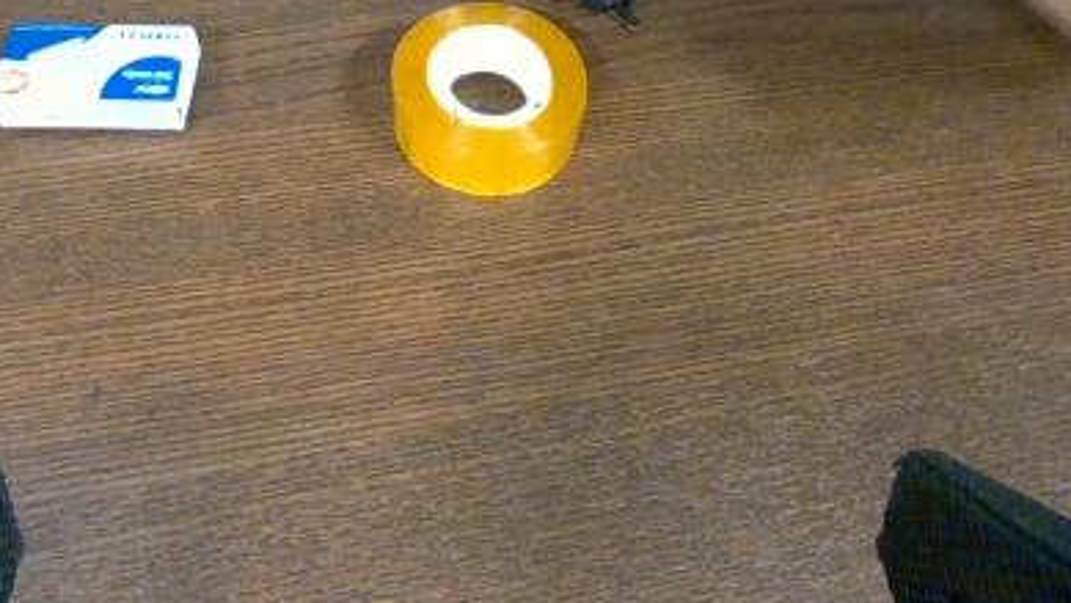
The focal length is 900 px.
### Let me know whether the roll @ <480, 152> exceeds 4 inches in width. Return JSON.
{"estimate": false}

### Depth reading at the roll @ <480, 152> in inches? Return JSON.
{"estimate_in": 9.3}

